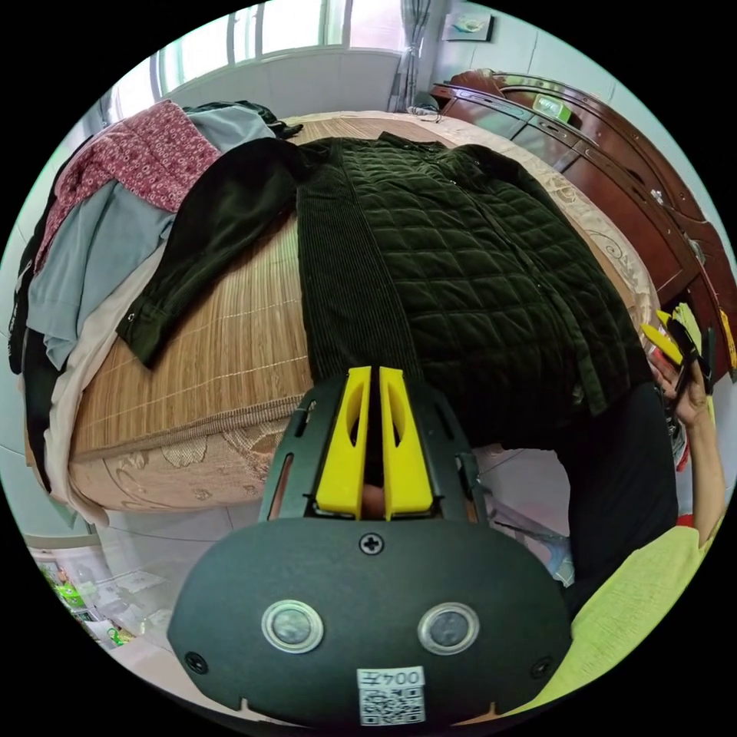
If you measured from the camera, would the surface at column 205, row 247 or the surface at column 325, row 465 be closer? The surface at column 325, row 465
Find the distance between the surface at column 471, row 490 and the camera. 6.4 cm
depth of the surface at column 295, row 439 8.0 cm
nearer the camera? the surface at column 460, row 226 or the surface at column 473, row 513 The surface at column 473, row 513
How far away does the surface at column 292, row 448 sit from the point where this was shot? 7.6 cm
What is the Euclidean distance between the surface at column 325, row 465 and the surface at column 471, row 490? 5.2 cm
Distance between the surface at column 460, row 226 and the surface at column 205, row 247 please 31.2 cm
